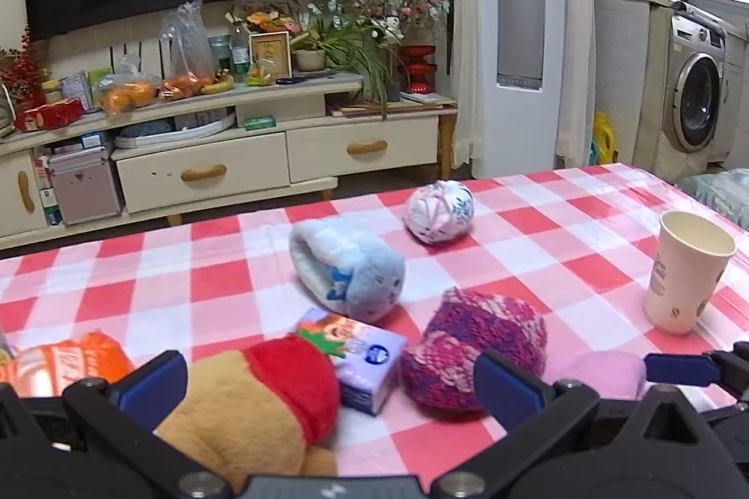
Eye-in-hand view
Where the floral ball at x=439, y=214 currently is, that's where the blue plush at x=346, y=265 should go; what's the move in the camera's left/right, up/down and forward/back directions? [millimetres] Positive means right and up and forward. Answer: (82, 41, 86)
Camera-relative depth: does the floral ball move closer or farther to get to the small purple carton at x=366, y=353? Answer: closer
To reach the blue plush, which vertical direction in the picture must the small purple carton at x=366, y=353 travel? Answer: up
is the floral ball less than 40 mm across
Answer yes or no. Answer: no
